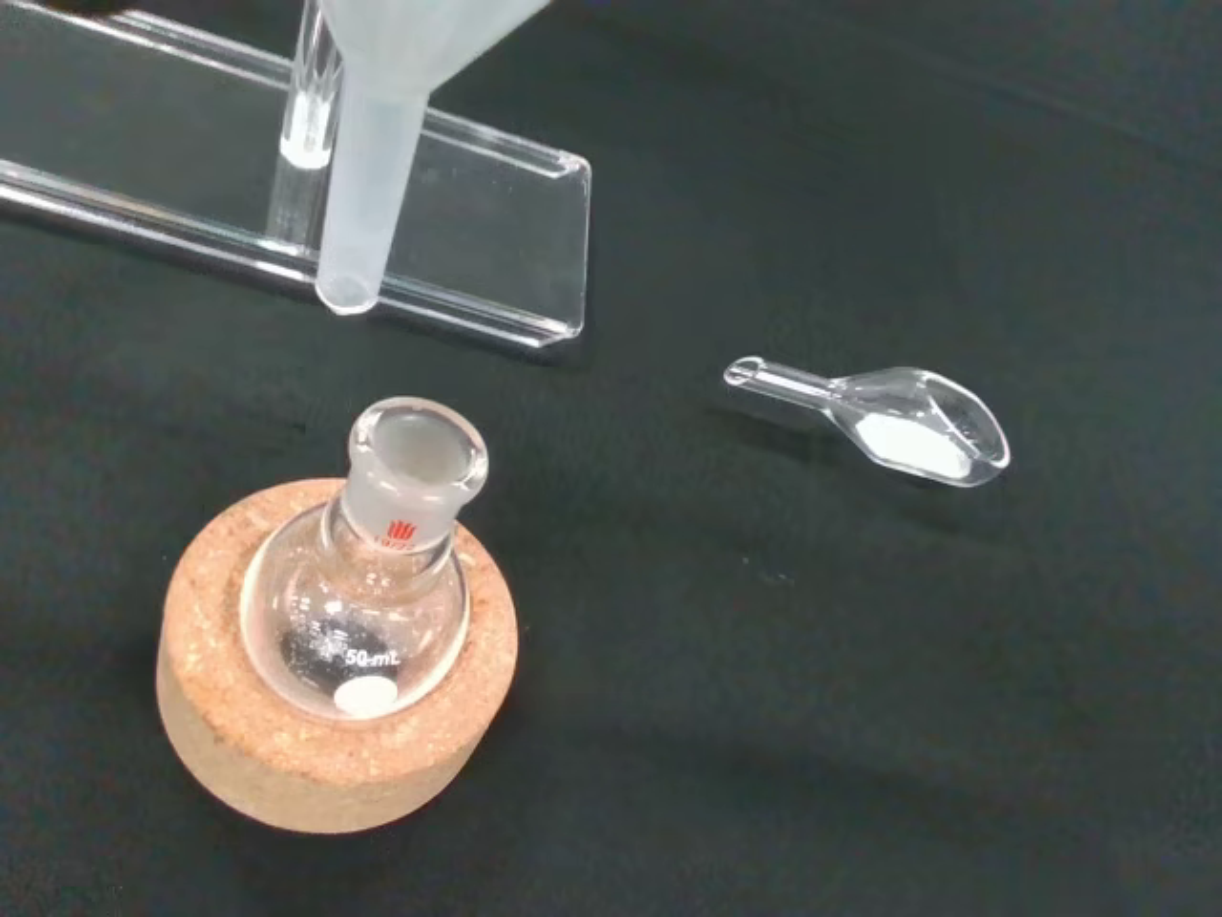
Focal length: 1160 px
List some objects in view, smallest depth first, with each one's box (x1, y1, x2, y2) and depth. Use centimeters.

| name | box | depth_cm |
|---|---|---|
| glass weighing funnel | [241, 397, 489, 720] | 23.9 |
| clear acrylic stand | [0, 0, 590, 348] | 37.1 |
| glass weighing funnel | [724, 355, 1010, 487] | 40.2 |

